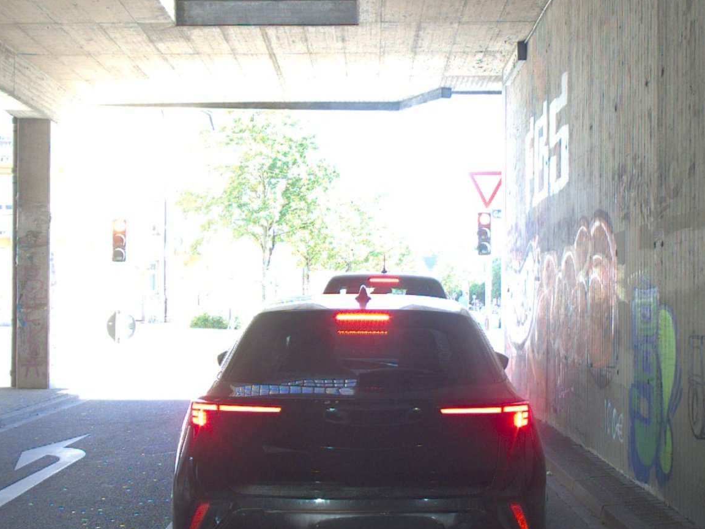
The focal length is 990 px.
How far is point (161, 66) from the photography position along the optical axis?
14.9 meters

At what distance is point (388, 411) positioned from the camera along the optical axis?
166 inches

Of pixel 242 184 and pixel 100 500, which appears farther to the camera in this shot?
pixel 242 184

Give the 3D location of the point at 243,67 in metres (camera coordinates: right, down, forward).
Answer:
(-1.61, -2.80, 14.97)

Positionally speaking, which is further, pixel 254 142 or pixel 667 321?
pixel 254 142

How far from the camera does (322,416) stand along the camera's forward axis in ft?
13.9

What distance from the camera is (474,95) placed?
16835 mm

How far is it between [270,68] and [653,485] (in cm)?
948

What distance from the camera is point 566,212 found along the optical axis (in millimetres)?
10955

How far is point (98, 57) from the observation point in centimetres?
1438

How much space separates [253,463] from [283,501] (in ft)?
0.77

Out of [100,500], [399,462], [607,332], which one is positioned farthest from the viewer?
[607,332]

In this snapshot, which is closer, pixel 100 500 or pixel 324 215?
pixel 100 500

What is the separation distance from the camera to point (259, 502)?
424 centimetres

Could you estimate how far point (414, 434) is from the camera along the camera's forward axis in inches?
167

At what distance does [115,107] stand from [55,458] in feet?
31.6

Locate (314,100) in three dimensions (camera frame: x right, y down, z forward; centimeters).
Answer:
(-65, -272, 1738)

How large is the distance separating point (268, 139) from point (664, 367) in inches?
1908

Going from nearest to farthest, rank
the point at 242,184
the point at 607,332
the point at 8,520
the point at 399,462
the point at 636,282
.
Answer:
the point at 399,462
the point at 8,520
the point at 636,282
the point at 607,332
the point at 242,184

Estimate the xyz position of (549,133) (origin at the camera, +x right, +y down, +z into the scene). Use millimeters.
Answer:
(2403, -1529, 11993)

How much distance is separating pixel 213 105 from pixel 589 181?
9.47m

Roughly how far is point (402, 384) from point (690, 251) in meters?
3.21

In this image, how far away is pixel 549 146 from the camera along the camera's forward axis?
12.0 meters
